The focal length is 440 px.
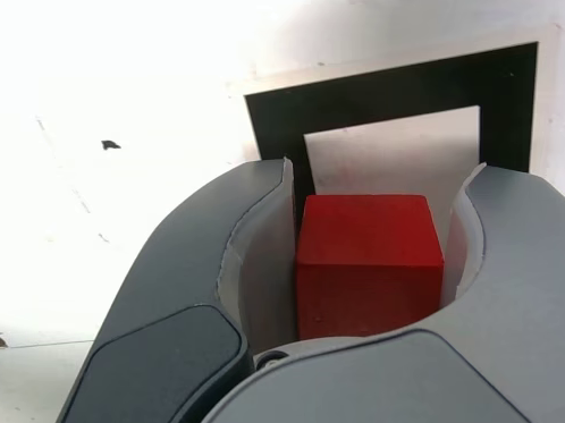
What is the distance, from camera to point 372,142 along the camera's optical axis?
161 mm

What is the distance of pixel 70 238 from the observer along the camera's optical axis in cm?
19.6

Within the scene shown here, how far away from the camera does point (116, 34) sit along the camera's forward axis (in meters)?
0.15

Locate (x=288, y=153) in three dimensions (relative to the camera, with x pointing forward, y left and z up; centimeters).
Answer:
(16.6, -0.2, 2.2)

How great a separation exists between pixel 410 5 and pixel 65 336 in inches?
8.70

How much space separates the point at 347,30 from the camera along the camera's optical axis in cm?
14.2

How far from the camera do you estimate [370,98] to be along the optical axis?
15.3 centimetres

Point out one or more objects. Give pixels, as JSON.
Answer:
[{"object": "red cube", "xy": [367, 261]}]

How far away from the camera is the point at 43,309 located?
22.1cm

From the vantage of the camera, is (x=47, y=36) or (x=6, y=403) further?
(x=6, y=403)

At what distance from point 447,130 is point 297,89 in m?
0.06

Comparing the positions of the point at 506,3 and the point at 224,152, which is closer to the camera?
the point at 506,3

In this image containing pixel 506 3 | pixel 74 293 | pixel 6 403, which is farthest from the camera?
pixel 6 403

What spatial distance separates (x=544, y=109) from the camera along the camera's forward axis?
15.0 cm

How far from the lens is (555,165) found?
0.526ft

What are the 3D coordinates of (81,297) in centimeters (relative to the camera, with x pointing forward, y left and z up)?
(21.5, 9.7, -4.2)

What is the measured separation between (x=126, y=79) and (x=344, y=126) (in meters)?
0.08

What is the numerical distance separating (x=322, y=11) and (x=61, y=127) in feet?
0.35
